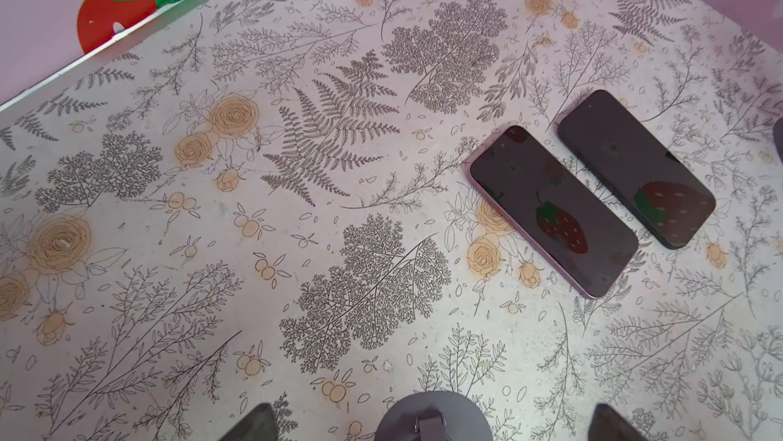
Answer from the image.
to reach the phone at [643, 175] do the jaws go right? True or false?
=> True.
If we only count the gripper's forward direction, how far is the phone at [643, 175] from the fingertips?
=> 0.218 metres.
